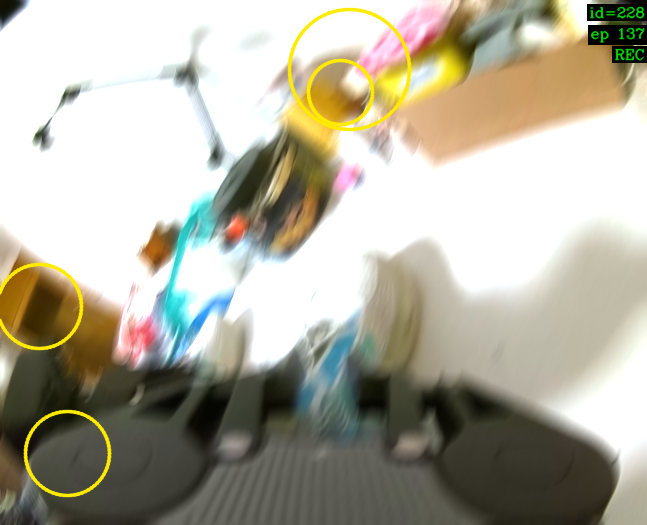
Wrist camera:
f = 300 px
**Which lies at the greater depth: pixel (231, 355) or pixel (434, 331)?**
Pixel (231, 355)

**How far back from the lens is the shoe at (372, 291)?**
Around 25.8 cm

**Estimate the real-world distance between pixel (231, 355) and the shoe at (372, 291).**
Around 30.4 cm

